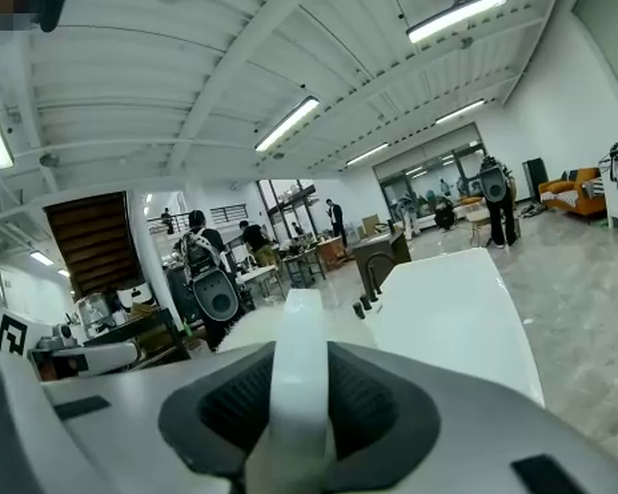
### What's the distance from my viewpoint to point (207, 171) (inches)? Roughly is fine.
About 125 in from the camera.

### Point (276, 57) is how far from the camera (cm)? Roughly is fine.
It's 157 cm away.

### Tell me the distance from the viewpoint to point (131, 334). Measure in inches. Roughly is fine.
About 61 in.

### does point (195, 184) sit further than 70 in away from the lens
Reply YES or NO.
YES

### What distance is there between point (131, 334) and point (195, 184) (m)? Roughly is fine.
It comes to 2.45 m.

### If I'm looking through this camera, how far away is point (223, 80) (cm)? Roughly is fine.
It's about 145 cm away.

